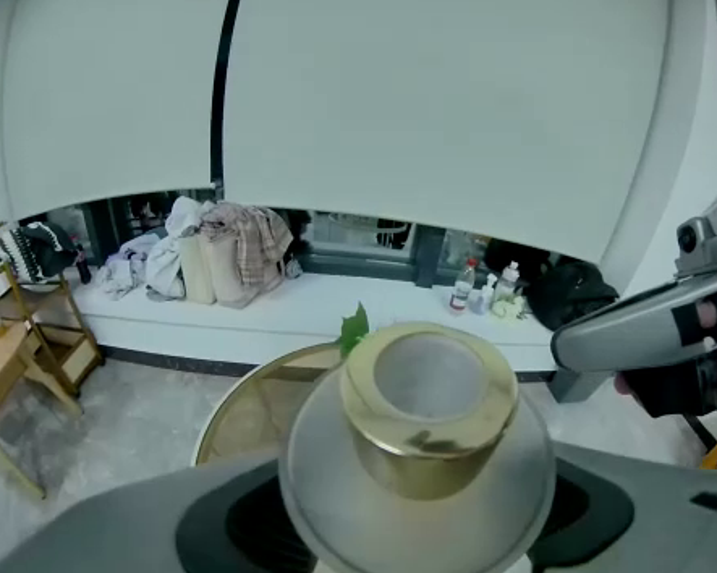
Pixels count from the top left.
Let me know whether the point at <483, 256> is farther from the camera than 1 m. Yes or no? Yes.
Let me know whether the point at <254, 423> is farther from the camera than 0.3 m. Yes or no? Yes.
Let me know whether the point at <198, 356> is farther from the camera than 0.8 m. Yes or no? Yes.
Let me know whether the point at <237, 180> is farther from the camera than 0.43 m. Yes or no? Yes.
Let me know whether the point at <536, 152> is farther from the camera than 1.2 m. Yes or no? No.
